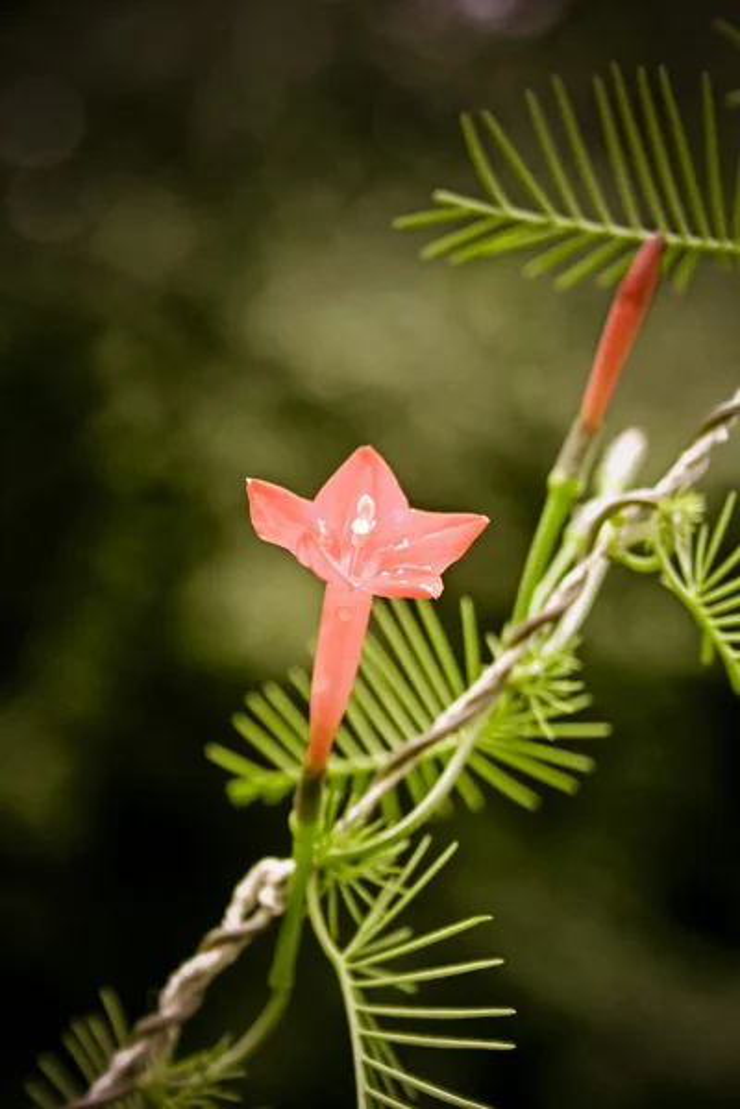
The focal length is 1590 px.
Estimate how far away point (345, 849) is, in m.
0.170
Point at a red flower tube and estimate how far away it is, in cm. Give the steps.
Position in the image: (357, 566)
Opposite edges: (317, 773), (376, 451)
Span in pixels = sqrt((376 - 317)**2 + (773 - 451)**2) = 327 px
Physical span ~ 3.2 cm
Depth = focal length * physical span / span in pixels = 1590 * 3.2 / 327 = 15.6 cm
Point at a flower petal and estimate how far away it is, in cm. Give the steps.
Position in the image: (431, 540)
Opposite edges: (380, 560), (487, 520)
Span in pixels = sqrt((487 - 380)**2 + (560 - 520)**2) = 114 px
Physical span ~ 1.1 cm
Depth = focal length * physical span / span in pixels = 1590 * 1.1 / 114 = 15.3 cm
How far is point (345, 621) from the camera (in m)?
0.157
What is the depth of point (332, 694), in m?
0.158
